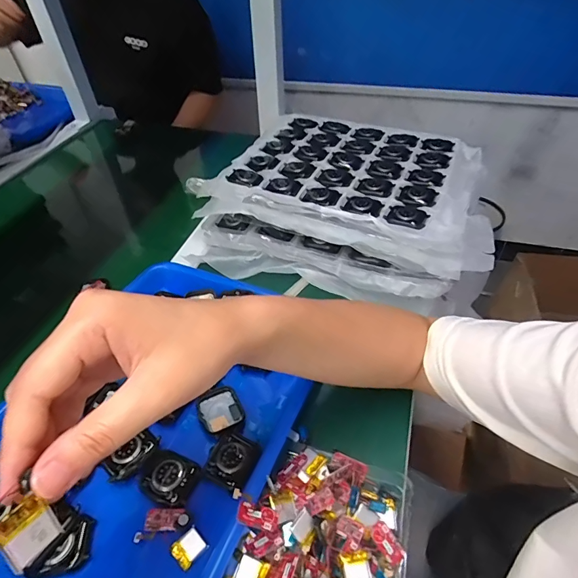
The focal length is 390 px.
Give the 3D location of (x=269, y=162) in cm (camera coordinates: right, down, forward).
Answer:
(-2.7, -17.3, 53.7)

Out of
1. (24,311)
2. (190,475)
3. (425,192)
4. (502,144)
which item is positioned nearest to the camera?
(190,475)

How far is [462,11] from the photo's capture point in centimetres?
42.4

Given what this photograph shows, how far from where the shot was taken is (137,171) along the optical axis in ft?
3.867

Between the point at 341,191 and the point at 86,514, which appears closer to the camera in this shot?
the point at 86,514

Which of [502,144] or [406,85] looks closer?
[406,85]

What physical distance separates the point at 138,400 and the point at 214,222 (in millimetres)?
385

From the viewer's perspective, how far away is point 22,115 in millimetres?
862

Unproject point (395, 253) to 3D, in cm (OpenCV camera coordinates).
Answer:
(11.9, -4.0, 43.7)

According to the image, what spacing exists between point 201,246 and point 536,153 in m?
0.871

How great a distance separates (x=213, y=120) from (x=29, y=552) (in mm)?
1182

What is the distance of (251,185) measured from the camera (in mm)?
500

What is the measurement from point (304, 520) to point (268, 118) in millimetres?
606

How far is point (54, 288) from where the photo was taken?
91.4 cm

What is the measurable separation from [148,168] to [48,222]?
0.342 metres

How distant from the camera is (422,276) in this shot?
42.9cm

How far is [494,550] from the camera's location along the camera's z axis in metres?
0.360

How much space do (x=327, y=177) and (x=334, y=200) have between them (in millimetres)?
39

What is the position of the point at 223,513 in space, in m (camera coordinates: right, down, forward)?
(-0.049, 0.169, 0.294)

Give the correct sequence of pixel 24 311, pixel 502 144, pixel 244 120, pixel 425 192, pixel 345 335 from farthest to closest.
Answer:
pixel 244 120 > pixel 502 144 > pixel 24 311 > pixel 425 192 > pixel 345 335

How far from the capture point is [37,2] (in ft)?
2.253

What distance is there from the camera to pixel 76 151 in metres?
1.028

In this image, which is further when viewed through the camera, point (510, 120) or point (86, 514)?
point (510, 120)
